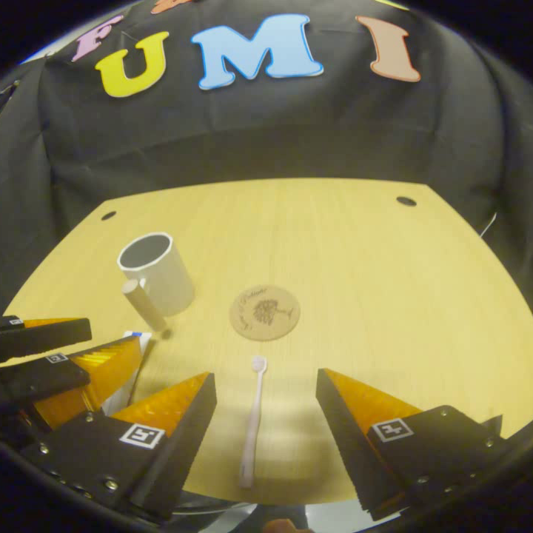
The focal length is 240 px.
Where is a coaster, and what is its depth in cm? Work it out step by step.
Position in the image: (264, 309)
Edge pixels: (230, 312), (299, 312)
Size in pixels = 299 − 230 = 69 px
Real size ≈ 7.9 cm
Distance from the camera = focal length × real size / size in pixels = 240 × 7.9 / 69 = 27.5 cm
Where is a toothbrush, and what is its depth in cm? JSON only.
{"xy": [254, 426], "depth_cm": 17.0}
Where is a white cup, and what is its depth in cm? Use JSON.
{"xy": [165, 276], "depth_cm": 23.7}
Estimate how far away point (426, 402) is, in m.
0.161
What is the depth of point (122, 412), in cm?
8.1
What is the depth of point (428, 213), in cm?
42.4
